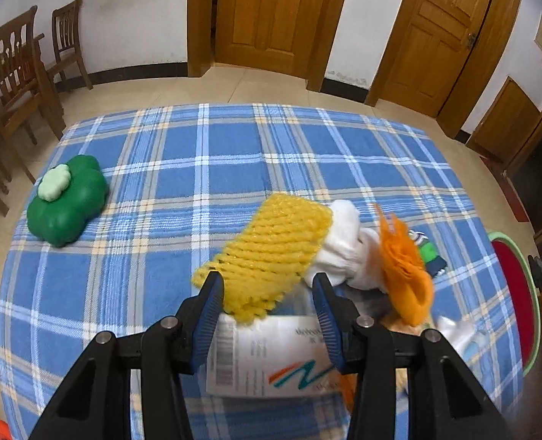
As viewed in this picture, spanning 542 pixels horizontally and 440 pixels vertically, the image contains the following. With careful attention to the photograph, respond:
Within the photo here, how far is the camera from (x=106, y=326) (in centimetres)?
11.8

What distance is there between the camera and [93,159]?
0.171m

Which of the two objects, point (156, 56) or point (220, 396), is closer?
point (220, 396)

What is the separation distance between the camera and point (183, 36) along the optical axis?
1.166 m

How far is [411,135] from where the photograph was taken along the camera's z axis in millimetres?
297

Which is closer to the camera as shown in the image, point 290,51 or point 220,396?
point 220,396

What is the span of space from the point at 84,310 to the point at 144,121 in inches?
8.63

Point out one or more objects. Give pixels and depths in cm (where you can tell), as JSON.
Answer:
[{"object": "yellow foam fruit net", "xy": [270, 255]}, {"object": "white printed carton", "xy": [274, 358], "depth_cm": 11.0}]

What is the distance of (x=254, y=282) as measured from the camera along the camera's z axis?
0.119m

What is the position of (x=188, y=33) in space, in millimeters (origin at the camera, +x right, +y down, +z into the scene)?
(-563, -1276, 1146)

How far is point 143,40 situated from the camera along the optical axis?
114.5cm

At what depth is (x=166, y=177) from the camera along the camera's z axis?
0.634ft

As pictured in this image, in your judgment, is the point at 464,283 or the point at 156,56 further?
the point at 156,56

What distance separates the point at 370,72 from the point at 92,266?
1.785m

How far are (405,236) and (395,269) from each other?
1.6 cm

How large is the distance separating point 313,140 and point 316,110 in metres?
0.073

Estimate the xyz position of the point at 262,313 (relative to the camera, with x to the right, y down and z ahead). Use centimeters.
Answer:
(-0.4, 5.0, 11.8)

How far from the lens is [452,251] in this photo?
186mm
